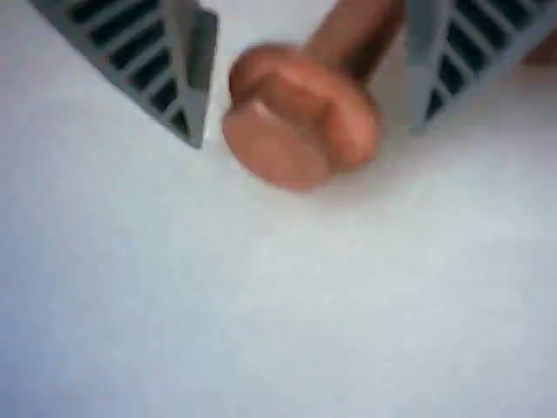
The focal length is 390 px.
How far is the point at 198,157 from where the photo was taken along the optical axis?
0.134 m

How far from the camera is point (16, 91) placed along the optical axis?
11.1 centimetres

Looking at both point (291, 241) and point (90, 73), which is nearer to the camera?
point (90, 73)

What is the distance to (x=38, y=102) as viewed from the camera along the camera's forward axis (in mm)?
114

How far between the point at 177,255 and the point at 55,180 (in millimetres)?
50

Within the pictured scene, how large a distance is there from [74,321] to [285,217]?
94 millimetres

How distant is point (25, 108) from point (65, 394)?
13.1 cm

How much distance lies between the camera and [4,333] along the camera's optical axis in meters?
0.152

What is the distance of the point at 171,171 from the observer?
134mm

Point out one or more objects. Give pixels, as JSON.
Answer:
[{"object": "white sheet", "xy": [260, 305]}]

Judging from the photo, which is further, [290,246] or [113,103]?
[290,246]

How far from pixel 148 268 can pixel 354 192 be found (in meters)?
0.087

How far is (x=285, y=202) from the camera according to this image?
0.152 metres

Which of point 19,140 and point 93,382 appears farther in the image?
point 93,382

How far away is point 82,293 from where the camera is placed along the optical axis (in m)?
0.152

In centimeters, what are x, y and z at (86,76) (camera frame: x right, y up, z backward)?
(-5.5, 3.8, -11.4)

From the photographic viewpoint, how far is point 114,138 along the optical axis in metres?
0.125

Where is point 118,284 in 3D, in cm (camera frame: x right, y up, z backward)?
(-6.2, -2.9, -15.3)
